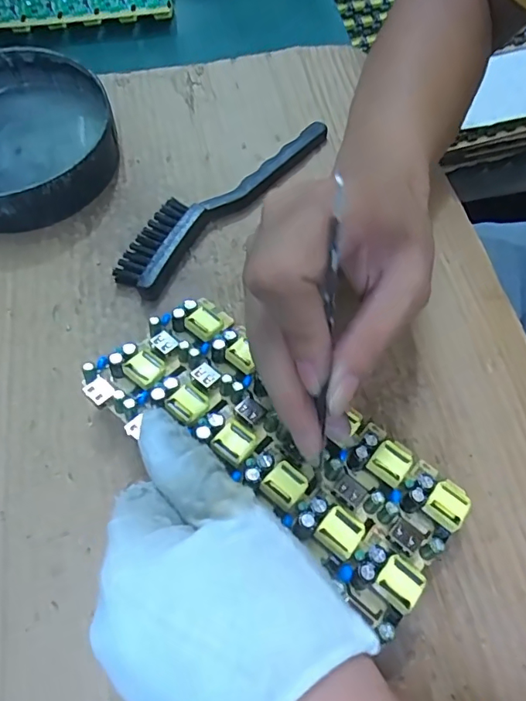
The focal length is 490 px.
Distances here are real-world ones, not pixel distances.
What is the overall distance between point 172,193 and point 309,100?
12.2 centimetres

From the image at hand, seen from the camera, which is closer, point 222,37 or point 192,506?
point 192,506

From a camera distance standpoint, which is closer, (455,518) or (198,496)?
(198,496)

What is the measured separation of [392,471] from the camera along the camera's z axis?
224mm

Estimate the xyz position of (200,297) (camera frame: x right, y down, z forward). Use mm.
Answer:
(-37, -31, 291)

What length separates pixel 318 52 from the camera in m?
0.38

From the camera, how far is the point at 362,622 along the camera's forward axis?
15.6 centimetres

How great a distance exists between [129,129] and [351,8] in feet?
2.06

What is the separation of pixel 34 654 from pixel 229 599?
119 mm

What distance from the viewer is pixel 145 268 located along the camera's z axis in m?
0.28

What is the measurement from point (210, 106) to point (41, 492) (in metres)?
0.29

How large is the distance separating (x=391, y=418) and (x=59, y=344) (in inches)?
7.37

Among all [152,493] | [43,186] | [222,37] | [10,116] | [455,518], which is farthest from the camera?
[222,37]

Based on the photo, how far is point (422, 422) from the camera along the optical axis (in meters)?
0.25

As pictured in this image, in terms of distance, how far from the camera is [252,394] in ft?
0.83

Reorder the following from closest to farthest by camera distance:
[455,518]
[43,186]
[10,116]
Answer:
[455,518], [43,186], [10,116]

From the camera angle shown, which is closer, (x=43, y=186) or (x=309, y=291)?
(x=309, y=291)

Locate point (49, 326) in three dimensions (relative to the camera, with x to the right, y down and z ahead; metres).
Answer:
(-0.123, -0.014, 0.283)

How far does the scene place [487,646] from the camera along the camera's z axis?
0.21 meters

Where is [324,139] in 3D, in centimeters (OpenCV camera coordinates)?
(4.2, -14.4, 33.7)

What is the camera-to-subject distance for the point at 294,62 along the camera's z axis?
370mm

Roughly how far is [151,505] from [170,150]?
25.4cm

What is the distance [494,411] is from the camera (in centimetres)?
25.3
